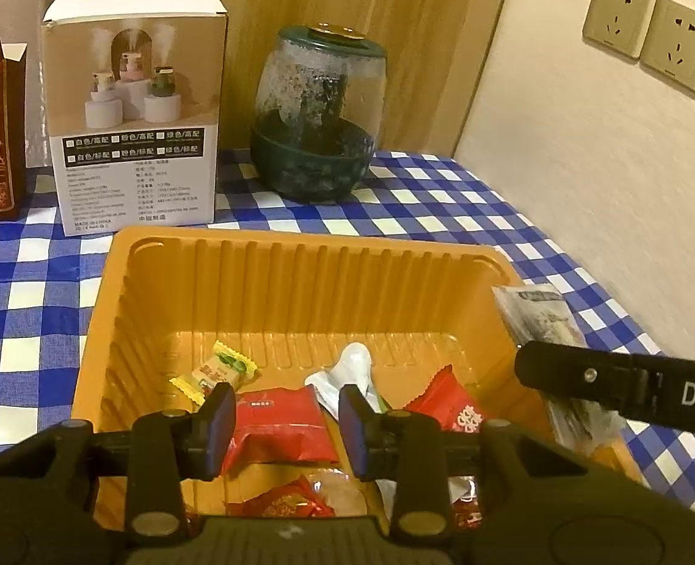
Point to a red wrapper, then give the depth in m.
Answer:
(279, 500), 0.195 m

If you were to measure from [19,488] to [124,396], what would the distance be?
14.2 centimetres

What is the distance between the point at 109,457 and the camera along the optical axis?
8.3 cm

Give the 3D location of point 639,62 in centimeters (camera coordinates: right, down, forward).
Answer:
(33.3, -23.9, 38.7)

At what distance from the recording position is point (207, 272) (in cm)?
27.2

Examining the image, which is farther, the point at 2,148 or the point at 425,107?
the point at 425,107

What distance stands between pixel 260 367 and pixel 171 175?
0.17 meters

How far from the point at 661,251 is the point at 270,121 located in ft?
1.41

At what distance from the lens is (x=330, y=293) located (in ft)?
1.00

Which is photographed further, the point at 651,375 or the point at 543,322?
the point at 543,322

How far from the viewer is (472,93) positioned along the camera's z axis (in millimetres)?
609

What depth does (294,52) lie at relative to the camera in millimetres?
361

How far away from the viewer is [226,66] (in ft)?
1.40

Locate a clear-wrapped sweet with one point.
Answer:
(340, 497)

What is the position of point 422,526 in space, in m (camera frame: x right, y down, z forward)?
(0.012, 0.036, 0.061)

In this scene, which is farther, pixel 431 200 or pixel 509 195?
pixel 509 195

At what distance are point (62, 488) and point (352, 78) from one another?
0.38 metres

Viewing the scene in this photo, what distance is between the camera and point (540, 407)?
0.837 ft

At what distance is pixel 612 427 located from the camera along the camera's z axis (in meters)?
0.16
